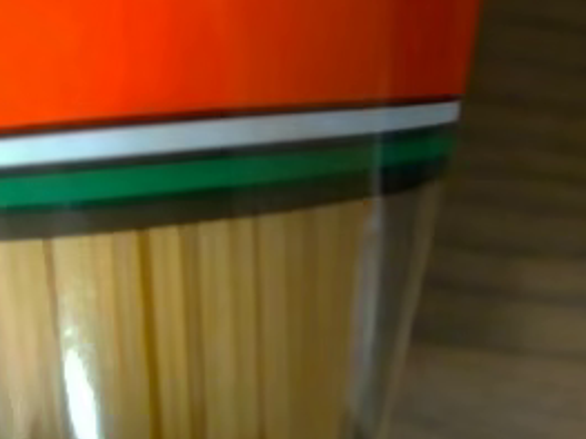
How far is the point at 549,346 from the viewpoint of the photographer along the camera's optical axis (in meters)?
0.117

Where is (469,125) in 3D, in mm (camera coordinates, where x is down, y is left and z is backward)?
(-14, -25, -107)

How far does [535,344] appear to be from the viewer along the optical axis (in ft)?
0.381

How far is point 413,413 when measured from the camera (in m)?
0.116

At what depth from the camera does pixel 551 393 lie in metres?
0.118

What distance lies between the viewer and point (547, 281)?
11.4 centimetres

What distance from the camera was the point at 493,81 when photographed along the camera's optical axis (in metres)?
0.106

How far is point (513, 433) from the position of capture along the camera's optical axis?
0.119 metres

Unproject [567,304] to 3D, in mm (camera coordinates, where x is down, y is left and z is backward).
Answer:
(13, -41, -116)

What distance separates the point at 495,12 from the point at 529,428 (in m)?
0.065

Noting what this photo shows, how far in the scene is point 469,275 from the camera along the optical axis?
0.112 meters

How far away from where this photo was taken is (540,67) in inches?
4.21

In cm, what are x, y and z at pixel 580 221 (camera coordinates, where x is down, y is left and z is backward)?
(0.0, -4.2, -11.3)
